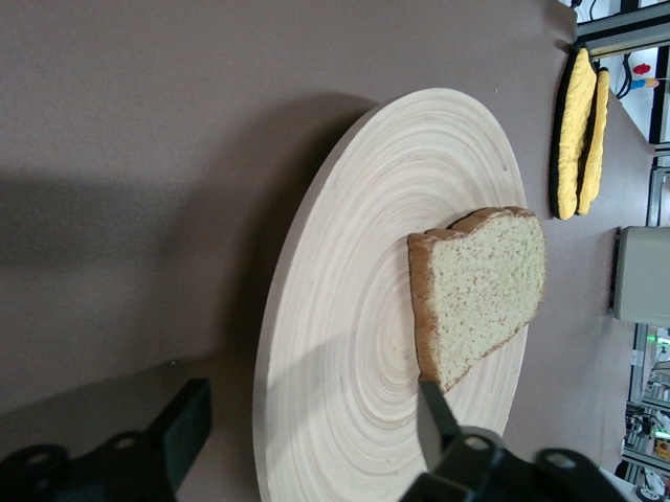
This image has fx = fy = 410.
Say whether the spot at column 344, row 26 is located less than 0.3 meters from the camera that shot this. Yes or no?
yes
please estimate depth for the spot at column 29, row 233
Its depth is about 12.8 centimeters.
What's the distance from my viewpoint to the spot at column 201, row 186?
Roughly 17.1 centimeters from the viewpoint.
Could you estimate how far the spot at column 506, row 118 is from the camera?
Roughly 41.9 centimeters from the viewpoint.
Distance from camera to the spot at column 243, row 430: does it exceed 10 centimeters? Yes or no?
yes
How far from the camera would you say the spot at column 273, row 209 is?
Somewhere near 20.2 centimeters.
